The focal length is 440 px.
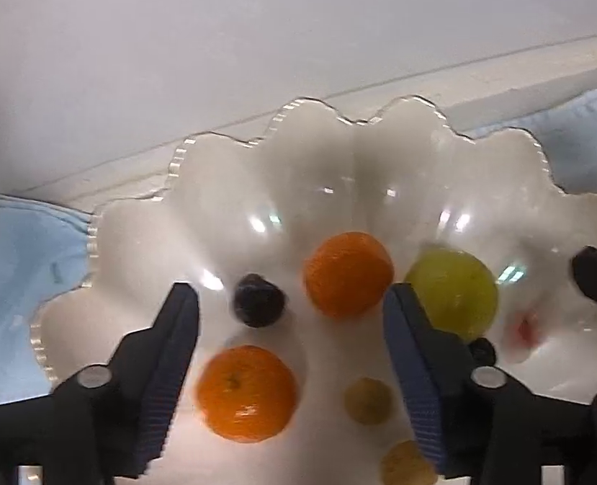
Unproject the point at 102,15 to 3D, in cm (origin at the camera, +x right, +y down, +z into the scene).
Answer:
(-9.2, -10.2, 17.0)

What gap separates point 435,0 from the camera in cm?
21.4

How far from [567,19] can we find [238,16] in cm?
23.9

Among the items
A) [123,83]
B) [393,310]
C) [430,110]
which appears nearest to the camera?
[393,310]

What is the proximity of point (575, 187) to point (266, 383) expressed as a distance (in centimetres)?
23.0

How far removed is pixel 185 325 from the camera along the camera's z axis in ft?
0.341

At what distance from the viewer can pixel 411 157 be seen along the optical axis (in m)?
0.233

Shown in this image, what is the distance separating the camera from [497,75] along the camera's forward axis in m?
0.267

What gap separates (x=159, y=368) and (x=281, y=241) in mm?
165

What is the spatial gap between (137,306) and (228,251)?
59 millimetres

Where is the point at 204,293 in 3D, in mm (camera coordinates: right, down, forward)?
(-51, 29, 239)

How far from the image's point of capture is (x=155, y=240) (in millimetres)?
223

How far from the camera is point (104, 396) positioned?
7.5 cm

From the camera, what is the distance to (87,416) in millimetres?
68

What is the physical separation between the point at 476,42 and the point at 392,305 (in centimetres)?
21.6

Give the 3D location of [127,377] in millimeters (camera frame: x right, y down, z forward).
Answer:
(-34, 28, 81)

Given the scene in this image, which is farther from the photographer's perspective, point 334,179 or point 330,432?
point 334,179

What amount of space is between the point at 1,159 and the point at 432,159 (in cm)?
24.9

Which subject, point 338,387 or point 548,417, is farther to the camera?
point 338,387

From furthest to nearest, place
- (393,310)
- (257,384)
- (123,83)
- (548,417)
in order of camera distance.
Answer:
(123,83) > (257,384) > (393,310) > (548,417)

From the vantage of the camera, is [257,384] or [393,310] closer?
[393,310]

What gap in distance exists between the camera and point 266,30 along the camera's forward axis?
0.205m

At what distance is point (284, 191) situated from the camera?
243 mm
